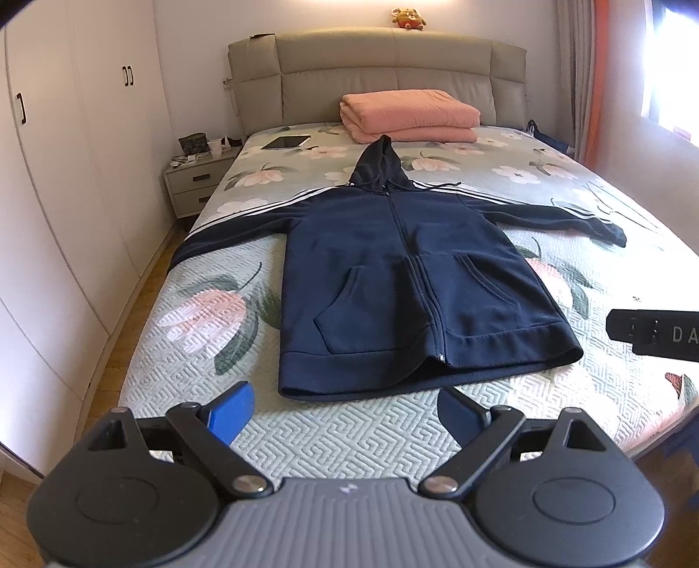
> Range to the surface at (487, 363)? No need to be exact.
about 43 centimeters
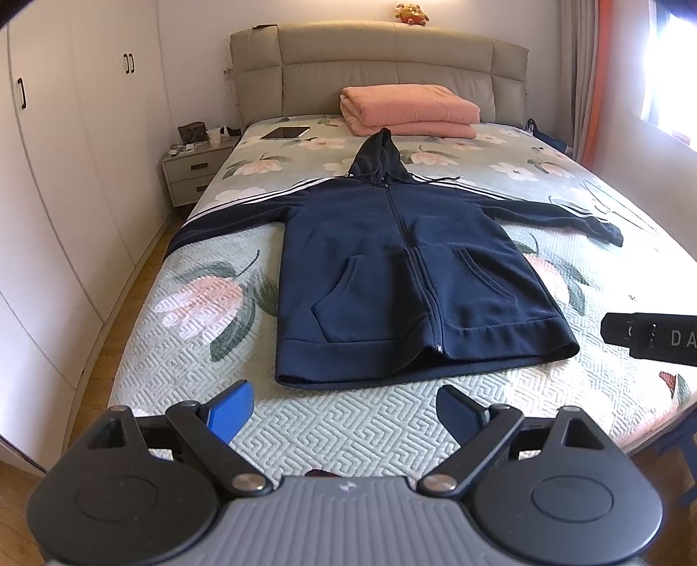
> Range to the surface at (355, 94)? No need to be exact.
about 139 centimeters
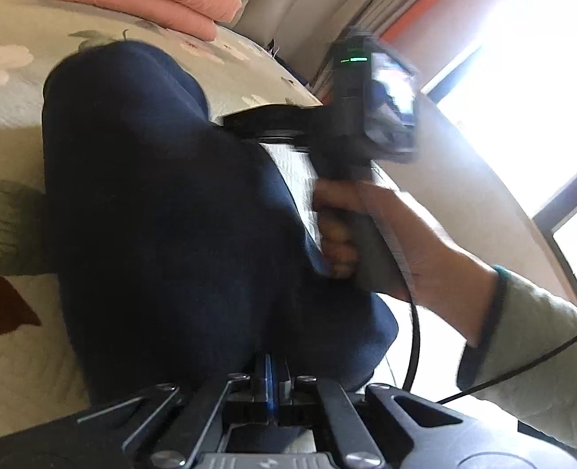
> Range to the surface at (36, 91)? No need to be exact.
about 26 centimeters
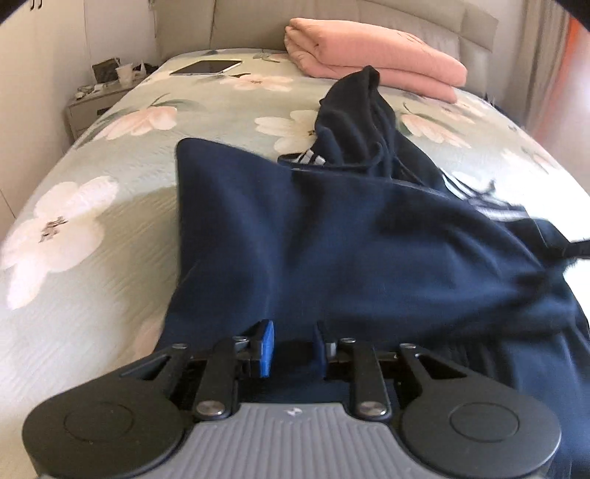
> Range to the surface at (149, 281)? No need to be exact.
about 21 centimeters
